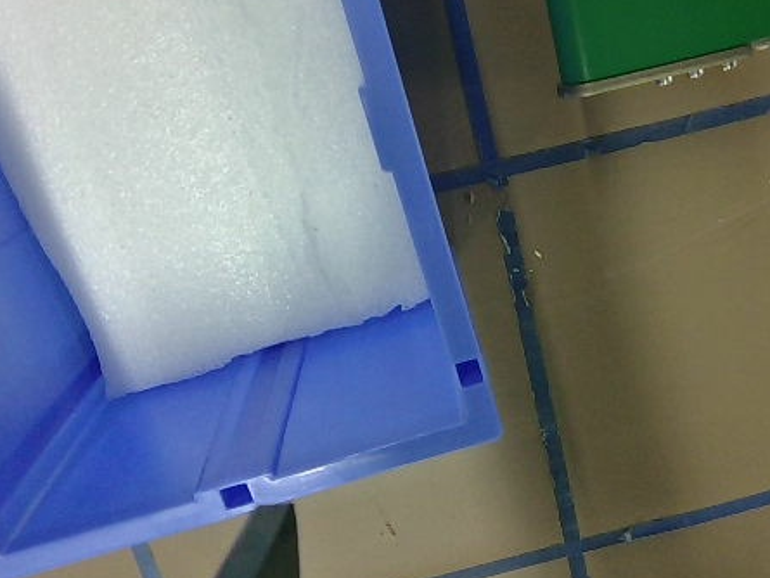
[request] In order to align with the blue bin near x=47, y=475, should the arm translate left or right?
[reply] left
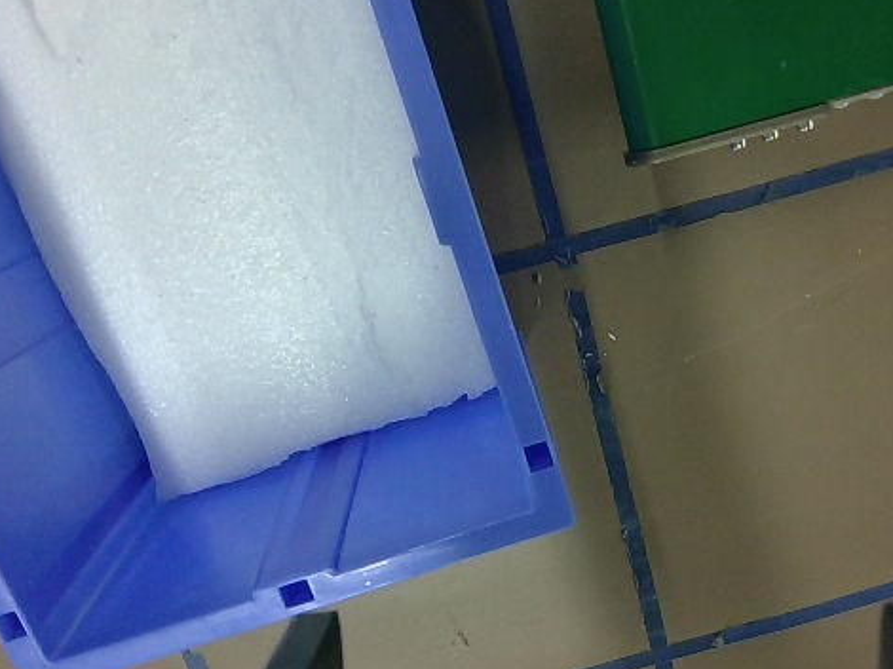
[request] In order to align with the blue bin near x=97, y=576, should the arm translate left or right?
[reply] left
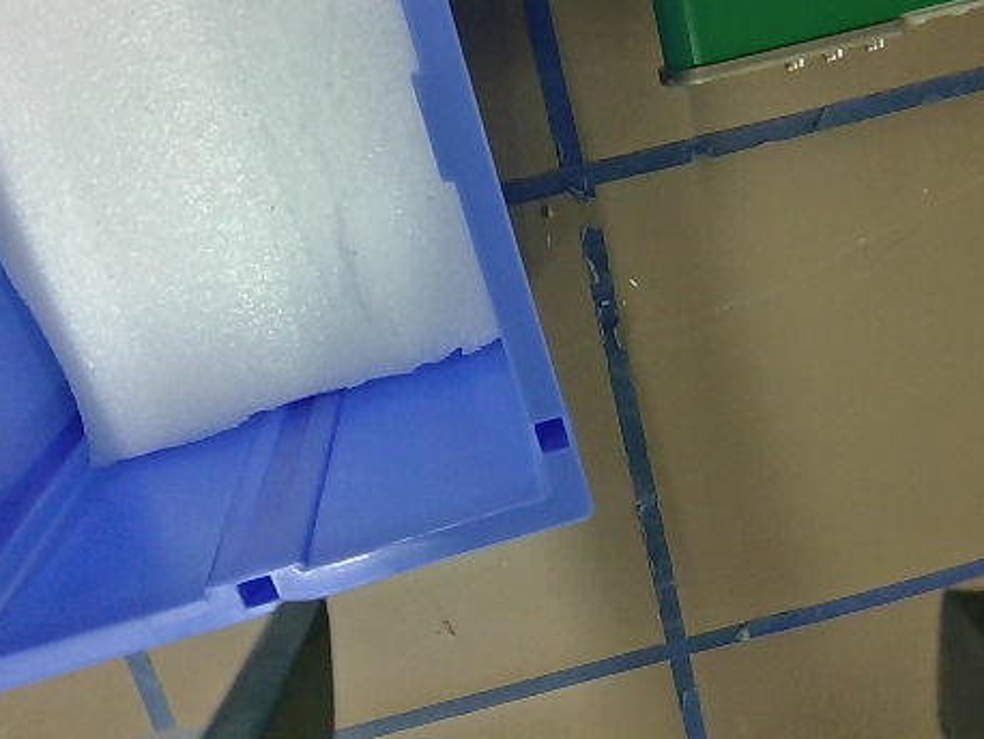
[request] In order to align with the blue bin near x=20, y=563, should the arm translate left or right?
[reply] left
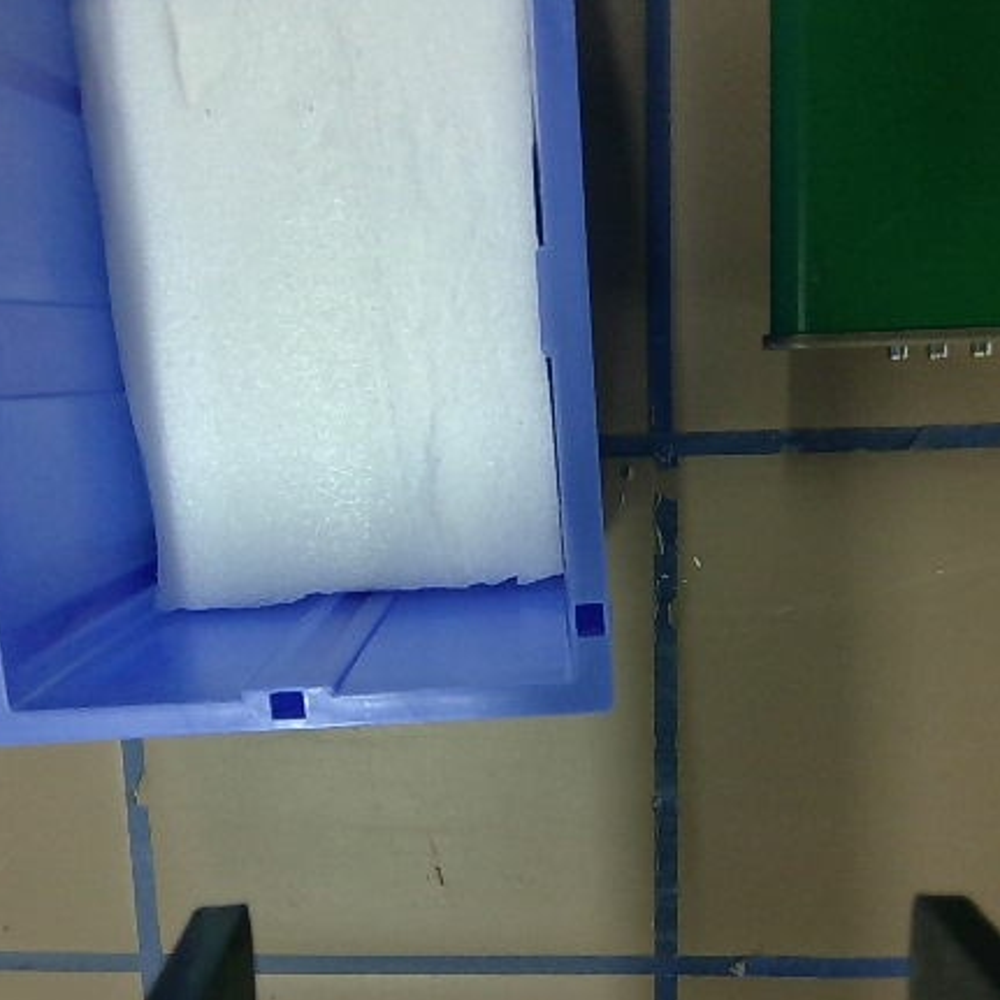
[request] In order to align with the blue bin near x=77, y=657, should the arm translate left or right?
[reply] left
